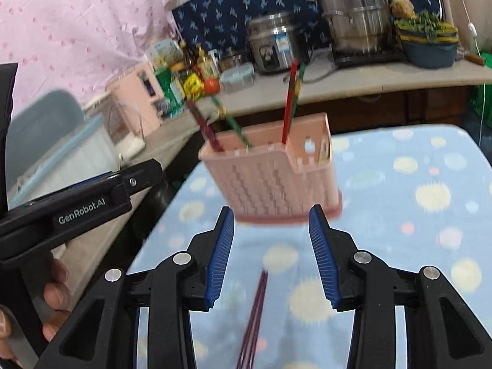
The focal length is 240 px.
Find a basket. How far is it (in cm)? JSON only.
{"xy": [272, 181], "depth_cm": 32.2}
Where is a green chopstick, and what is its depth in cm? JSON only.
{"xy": [245, 140], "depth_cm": 36.2}
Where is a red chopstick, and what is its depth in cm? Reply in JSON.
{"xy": [287, 107], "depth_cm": 30.9}
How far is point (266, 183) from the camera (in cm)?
32.9
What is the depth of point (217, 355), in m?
0.211
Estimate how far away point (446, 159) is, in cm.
35.5
